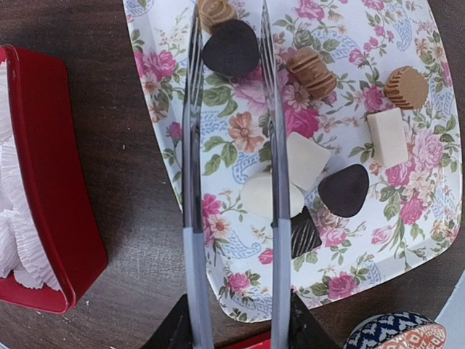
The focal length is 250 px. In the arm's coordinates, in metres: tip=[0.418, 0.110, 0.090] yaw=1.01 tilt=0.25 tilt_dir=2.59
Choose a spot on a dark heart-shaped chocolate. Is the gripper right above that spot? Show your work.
Dark heart-shaped chocolate: at (343, 190)
Where the gripper would land: (239, 235)
Gap right in the picture ≈ 0.063 m
Gap up in the picture ≈ 0.035 m
Picture right, in the arm's axes = (cos(yaw), sin(yaw)) = (cos(1.01), sin(1.01)) = (0.532, 0.847)
Picture up, in the arm's axes = (-sin(yaw), cos(yaw)) = (-0.847, 0.532)
Move = gap right · picture right + gap up · picture up = 0.063 · (0.532, 0.847) + 0.035 · (-0.847, 0.532) = (0.004, 0.072) m
Target = tip + move = (0.418, 0.110) + (0.004, 0.072) = (0.422, 0.182) m
Length of the move = √(0.004² + 0.072²) = 0.072 m
Lined up (within 0.02 m)? 0.072 ≥ 0.02, so no
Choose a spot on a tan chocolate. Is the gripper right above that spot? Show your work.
Tan chocolate: at (407, 87)
Where the gripper would land: (239, 235)
Gap right in the picture ≈ 0.109 m
Gap up in the picture ≈ 0.101 m
Picture right, in the arm's axes = (cos(yaw), sin(yaw)) = (cos(1.01), sin(1.01)) = (0.532, 0.847)
Picture up, in the arm's axes = (-sin(yaw), cos(yaw)) = (-0.847, 0.532)
Move = gap right · picture right + gap up · picture up = 0.109 · (0.532, 0.847) + 0.101 · (-0.847, 0.532) = (-0.028, 0.146) m
Target = tip + move = (0.418, 0.110) + (-0.028, 0.146) = (0.390, 0.256) m
Length of the move = √((-0.028)² + 0.146²) = 0.149 m
Lined up (within 0.02 m)? 0.149 ≥ 0.02, so no
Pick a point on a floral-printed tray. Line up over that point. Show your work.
Floral-printed tray: at (407, 222)
Where the gripper would land: (239, 235)
Gap right in the picture ≈ 0.136 m
Gap up in the picture ≈ 0.002 m
Picture right, in the arm's axes = (cos(yaw), sin(yaw)) = (cos(1.01), sin(1.01)) = (0.532, 0.847)
Picture up, in the arm's axes = (-sin(yaw), cos(yaw)) = (-0.847, 0.532)
Move = gap right · picture right + gap up · picture up = 0.136 · (0.532, 0.847) + 0.002 · (-0.847, 0.532) = (0.071, 0.116) m
Target = tip + move = (0.418, 0.110) + (0.071, 0.116) = (0.489, 0.226) m
Length of the move = √(0.071² + 0.116²) = 0.136 m
Lined up before the move (within 0.02 m)? 0.136 ≥ 0.02, so no
